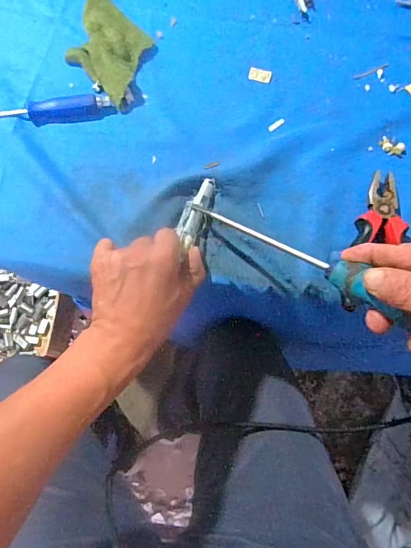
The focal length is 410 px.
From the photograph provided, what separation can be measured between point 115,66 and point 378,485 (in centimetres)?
87.0

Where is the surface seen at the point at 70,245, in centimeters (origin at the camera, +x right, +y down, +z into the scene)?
(-13.7, -2.9, 40.7)

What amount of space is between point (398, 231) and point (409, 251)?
14.9 centimetres

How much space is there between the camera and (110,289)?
344 millimetres

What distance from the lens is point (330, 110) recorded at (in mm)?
495

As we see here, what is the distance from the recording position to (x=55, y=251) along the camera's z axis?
406mm

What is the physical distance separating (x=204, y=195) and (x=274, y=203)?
0.078 meters

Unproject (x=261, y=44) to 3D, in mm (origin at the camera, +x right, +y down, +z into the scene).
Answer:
(69, -287, 517)

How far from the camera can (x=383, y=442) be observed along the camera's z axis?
2.856 feet

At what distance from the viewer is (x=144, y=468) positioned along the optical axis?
36.45 inches

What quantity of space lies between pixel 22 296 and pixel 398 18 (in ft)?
2.920

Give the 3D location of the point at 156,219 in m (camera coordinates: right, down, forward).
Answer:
(-0.051, -0.057, 0.419)

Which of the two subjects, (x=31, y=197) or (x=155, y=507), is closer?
(x=31, y=197)

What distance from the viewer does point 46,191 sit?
414 mm

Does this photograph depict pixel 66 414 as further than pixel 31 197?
No

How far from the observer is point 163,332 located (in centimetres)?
35.8

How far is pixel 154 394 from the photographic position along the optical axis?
37.50 inches

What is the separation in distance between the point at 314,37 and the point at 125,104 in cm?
26.1

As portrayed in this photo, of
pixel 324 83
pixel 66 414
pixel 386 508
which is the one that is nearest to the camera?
pixel 66 414

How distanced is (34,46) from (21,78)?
0.048m

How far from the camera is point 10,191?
411 mm

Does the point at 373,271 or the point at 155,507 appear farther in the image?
the point at 155,507

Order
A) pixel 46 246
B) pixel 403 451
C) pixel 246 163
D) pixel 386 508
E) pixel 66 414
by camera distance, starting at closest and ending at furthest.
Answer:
pixel 66 414 → pixel 46 246 → pixel 246 163 → pixel 386 508 → pixel 403 451
